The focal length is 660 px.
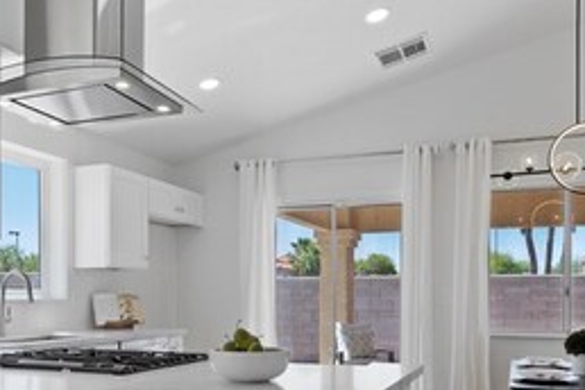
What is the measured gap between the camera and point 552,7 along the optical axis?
494cm

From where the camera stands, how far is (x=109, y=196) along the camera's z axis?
458 cm

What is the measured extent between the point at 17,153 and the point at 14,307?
101 centimetres

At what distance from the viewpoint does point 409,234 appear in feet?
17.4

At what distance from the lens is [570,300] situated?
5.14 metres

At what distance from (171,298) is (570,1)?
388cm

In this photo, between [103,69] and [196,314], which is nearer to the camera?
[103,69]

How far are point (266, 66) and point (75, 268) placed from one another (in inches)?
76.9

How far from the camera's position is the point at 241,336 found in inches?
71.5

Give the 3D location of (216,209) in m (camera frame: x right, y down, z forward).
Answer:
(-0.70, 0.16, 5.92)

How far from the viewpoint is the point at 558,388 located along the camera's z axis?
3.11 m

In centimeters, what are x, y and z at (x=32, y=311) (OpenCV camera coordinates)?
(-173, 78, 420)

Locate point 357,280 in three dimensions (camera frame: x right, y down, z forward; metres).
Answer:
(0.55, 0.76, 5.65)

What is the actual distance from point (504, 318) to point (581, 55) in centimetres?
206

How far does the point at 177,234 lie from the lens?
19.7ft

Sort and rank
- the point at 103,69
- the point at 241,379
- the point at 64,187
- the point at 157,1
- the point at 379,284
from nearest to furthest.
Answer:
the point at 241,379, the point at 103,69, the point at 157,1, the point at 64,187, the point at 379,284

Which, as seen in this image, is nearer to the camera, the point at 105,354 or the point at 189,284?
the point at 105,354

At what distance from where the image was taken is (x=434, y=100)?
552 cm

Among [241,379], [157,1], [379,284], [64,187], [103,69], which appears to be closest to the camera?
[241,379]

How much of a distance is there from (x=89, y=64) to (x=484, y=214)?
375 cm

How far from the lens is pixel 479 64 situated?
5467mm

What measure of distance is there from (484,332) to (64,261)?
3192 mm

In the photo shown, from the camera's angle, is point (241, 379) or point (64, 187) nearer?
point (241, 379)
